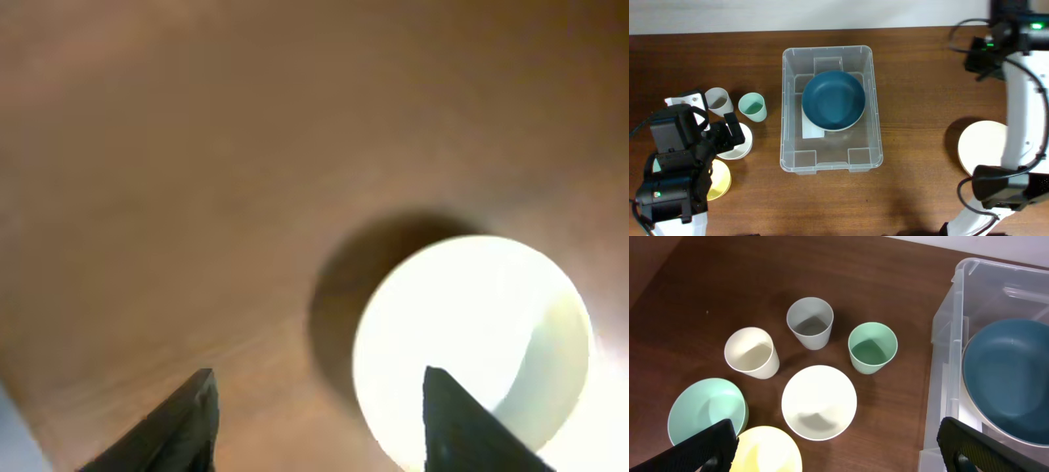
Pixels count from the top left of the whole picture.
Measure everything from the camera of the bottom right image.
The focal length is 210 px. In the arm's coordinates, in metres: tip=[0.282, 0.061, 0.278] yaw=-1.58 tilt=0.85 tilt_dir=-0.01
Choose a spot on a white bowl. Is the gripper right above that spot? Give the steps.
White bowl: pixel (820, 402)
Spot straight below the gripper: (838, 439)
Error right in the picture ≈ -0.033 m
Error up in the picture ≈ 0.064 m
Picture right, in the arm's axes = (cos(yaw), sin(yaw)) = (cos(-1.58), sin(-1.58)) = (-0.009, -1.000)
Picture up, in the arm's axes = (-sin(yaw), cos(yaw)) = (1.000, -0.009)
Move = error right · picture right + error up · picture up = -0.033 · (-0.009, -1.000) + 0.064 · (1.000, -0.009) = (0.064, 0.032) m
Target = tip + move = (0.282, 0.061) + (0.064, 0.032) = (0.346, 0.093) m
Length of the move = √(0.064² + 0.032²) = 0.072 m
Lined up (within 0.02 m)? 0.072 ≥ 0.02, so no
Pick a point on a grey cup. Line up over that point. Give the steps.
Grey cup: pixel (810, 322)
Spot straight below the gripper: (838, 439)
Error right in the picture ≈ -0.058 m
Error up in the picture ≈ 0.215 m
Picture right, in the arm's axes = (cos(yaw), sin(yaw)) = (cos(-1.58), sin(-1.58)) = (-0.009, -1.000)
Picture up, in the arm's axes = (-sin(yaw), cos(yaw)) = (1.000, -0.009)
Move = error right · picture right + error up · picture up = -0.058 · (-0.009, -1.000) + 0.215 · (1.000, -0.009) = (0.216, 0.056) m
Target = tip + move = (0.282, 0.061) + (0.216, 0.056) = (0.498, 0.117) m
Length of the move = √(0.216² + 0.056²) = 0.223 m
Already lined up (within 0.02 m)? 0.223 ≥ 0.02, so no
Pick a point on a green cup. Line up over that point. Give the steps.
Green cup: pixel (871, 347)
Spot straight below the gripper: (838, 439)
Error right in the picture ≈ 0.064 m
Error up in the picture ≈ 0.167 m
Picture right, in the arm's axes = (cos(yaw), sin(yaw)) = (cos(-1.58), sin(-1.58)) = (-0.009, -1.000)
Picture up, in the arm's axes = (-sin(yaw), cos(yaw)) = (1.000, -0.009)
Move = error right · picture right + error up · picture up = 0.064 · (-0.009, -1.000) + 0.167 · (1.000, -0.009) = (0.166, -0.066) m
Target = tip + move = (0.282, 0.061) + (0.166, -0.066) = (0.448, -0.005) m
Length of the move = √(0.166² + (-0.066)²) = 0.179 m
Already lined up (within 0.02 m)? 0.179 ≥ 0.02, so no
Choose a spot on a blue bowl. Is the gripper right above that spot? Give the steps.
Blue bowl: pixel (1009, 374)
Spot straight below the gripper: (838, 439)
Error right in the picture ≈ 0.322 m
Error up in the picture ≈ 0.115 m
Picture right, in the arm's axes = (cos(yaw), sin(yaw)) = (cos(-1.58), sin(-1.58)) = (-0.009, -1.000)
Picture up, in the arm's axes = (-sin(yaw), cos(yaw)) = (1.000, -0.009)
Move = error right · picture right + error up · picture up = 0.322 · (-0.009, -1.000) + 0.115 · (1.000, -0.009) = (0.112, -0.323) m
Target = tip + move = (0.282, 0.061) + (0.112, -0.323) = (0.394, -0.262) m
Length of the move = √(0.112² + (-0.323)²) = 0.342 m
Lined up (within 0.02 m)? 0.342 ≥ 0.02, so no
